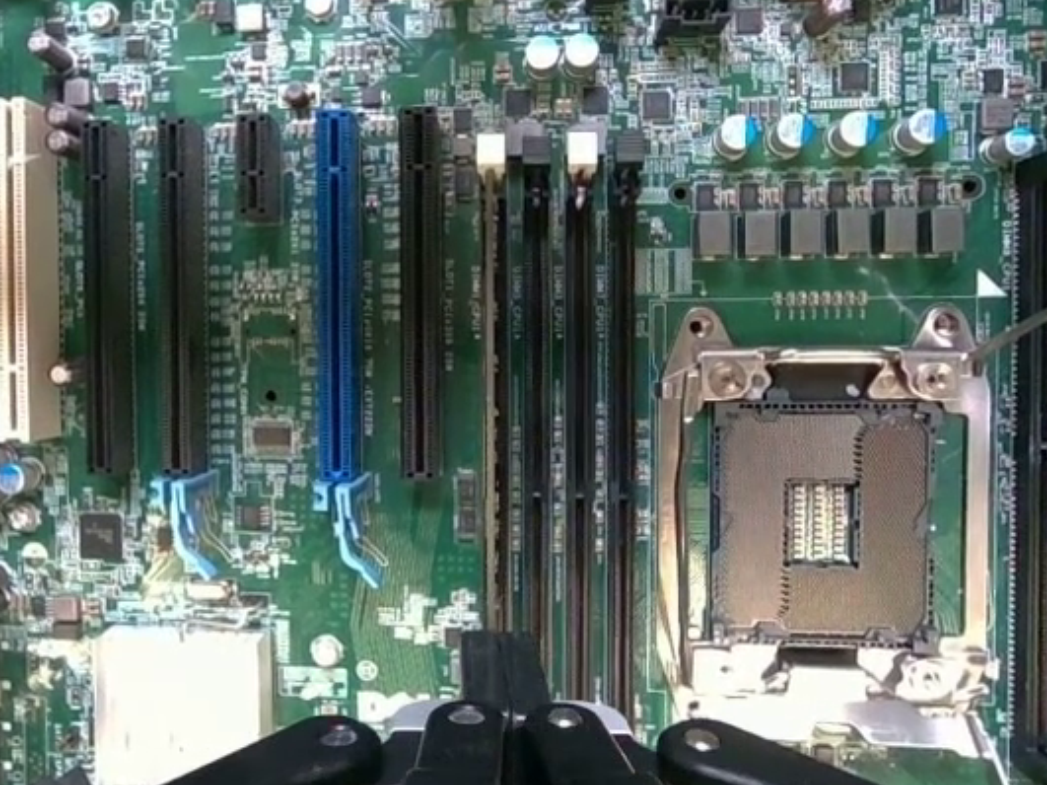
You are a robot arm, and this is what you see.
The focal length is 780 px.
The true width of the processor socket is 78 millimeters.
